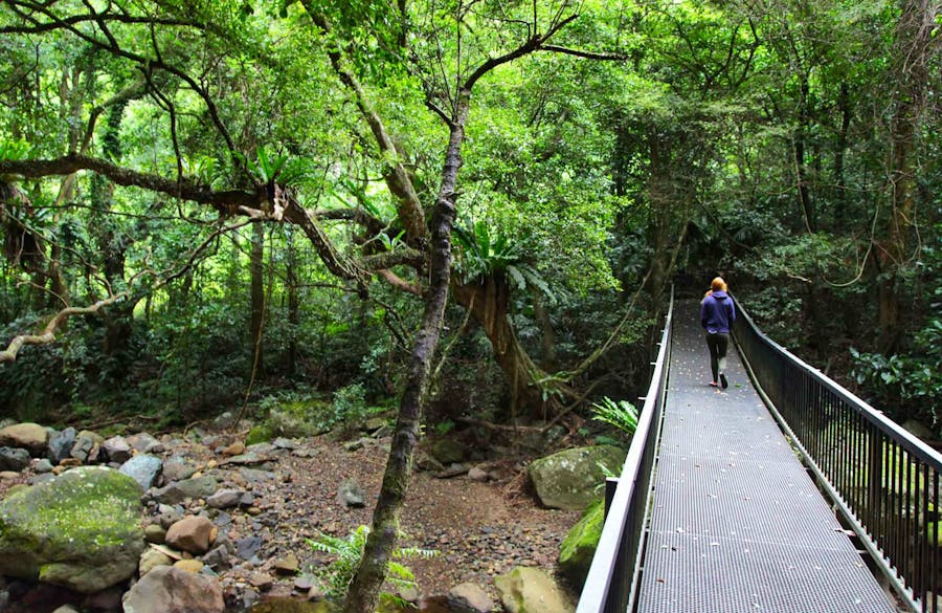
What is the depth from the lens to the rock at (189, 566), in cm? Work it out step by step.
Opposite edges: (174, 563), (204, 567)
Real size across the view ≈ 37.5 cm
Size in pixels = √((204 − 174)² + (567 − 563)²) = 30 px
Focal length ≈ 560 px
Distance from the camera = focal length × real size ÷ size in pixels = 560 × 37.5 ÷ 30 = 700.0 cm
